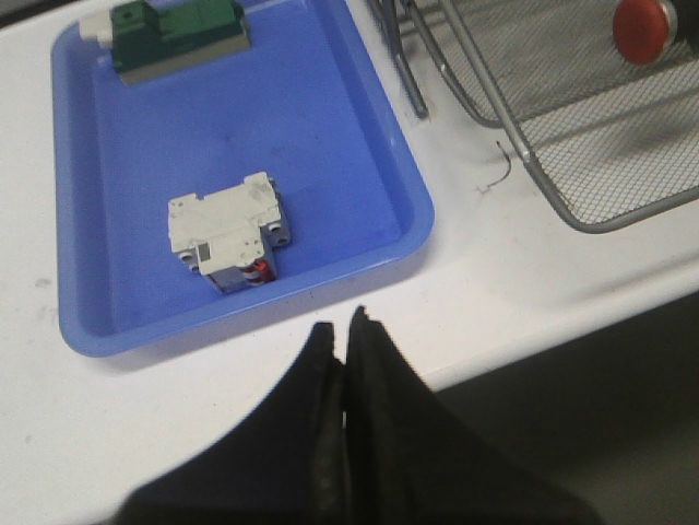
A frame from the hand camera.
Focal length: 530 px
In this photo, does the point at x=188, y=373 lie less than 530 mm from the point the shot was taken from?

Yes.

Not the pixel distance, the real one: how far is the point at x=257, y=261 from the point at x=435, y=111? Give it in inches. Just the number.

7.6

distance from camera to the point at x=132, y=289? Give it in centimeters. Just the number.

39.0

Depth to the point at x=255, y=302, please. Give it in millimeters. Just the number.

342

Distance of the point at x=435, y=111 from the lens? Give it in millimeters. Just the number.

432

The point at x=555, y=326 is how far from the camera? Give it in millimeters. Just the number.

339

